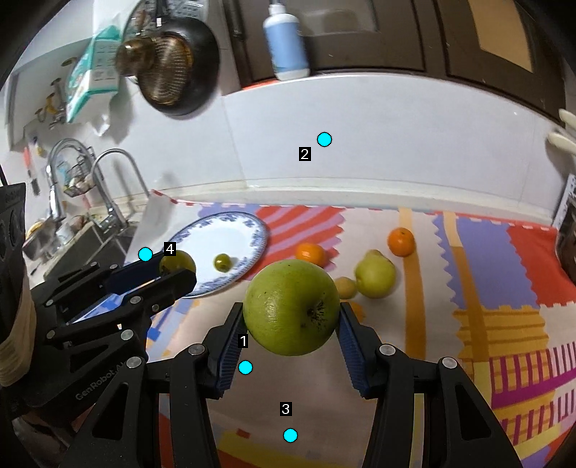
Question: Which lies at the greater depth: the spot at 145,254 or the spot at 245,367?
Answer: The spot at 145,254.

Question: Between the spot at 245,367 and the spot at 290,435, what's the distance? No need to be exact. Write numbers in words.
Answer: Nine centimetres.

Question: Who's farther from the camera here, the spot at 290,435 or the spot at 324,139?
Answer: The spot at 324,139.

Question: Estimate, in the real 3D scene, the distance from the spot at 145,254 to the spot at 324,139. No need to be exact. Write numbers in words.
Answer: Forty-five centimetres.

